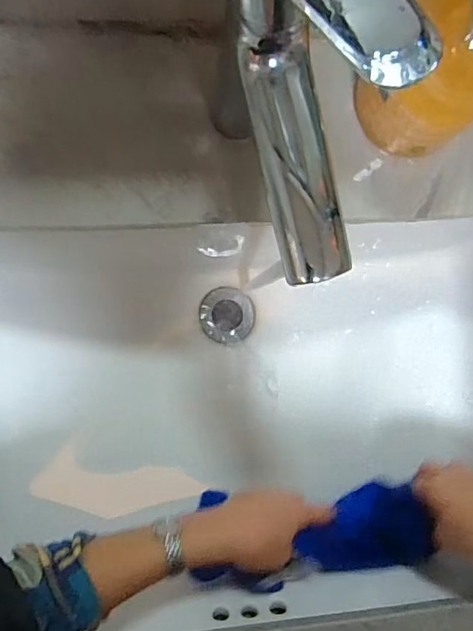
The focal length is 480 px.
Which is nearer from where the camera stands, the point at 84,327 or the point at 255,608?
the point at 255,608

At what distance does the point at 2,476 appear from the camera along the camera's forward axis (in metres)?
0.433

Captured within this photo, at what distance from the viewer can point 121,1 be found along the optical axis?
0.377 m

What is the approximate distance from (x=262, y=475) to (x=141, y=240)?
0.282 metres

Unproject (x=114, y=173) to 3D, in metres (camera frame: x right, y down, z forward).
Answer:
(-0.090, -0.102, 0.380)

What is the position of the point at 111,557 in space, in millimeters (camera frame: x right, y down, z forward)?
(-90, 172, 324)

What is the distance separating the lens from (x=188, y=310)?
536mm

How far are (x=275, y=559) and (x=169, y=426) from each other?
0.658 feet

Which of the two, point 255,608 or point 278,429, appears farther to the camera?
point 278,429

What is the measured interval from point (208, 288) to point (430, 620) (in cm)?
38.8

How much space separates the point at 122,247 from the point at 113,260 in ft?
0.052

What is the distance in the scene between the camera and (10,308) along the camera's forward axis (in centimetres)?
45.3

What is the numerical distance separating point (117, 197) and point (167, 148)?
0.052 m

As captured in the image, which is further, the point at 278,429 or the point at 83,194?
the point at 278,429

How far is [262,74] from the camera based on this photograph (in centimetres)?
27.2

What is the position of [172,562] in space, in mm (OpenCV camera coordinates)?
(-47, 180, 330)

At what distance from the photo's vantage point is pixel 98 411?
0.497m

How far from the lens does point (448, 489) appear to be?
388 mm

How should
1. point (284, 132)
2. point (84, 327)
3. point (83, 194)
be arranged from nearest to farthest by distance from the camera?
point (284, 132) → point (83, 194) → point (84, 327)

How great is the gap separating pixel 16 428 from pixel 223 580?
0.246 m

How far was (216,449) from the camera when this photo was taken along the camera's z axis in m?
0.525

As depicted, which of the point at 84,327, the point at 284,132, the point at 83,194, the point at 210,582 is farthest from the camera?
the point at 84,327

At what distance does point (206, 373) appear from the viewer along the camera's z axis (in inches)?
21.14
